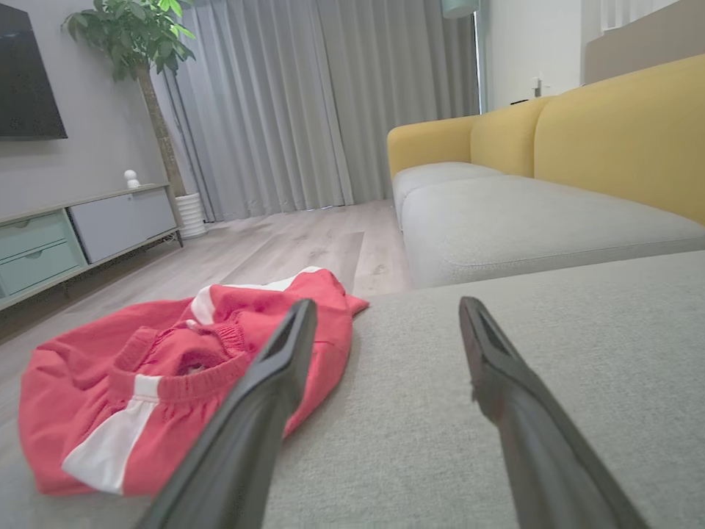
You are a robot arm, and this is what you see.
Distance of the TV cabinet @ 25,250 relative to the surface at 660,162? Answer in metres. about 2.43 m
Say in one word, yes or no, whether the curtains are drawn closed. Yes
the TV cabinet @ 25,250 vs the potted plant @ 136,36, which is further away the potted plant
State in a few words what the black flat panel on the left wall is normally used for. Watching shows and movies
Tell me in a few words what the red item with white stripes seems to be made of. Soft fabric
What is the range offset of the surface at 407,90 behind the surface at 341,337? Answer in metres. about 3.16 m
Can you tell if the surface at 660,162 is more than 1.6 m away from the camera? no
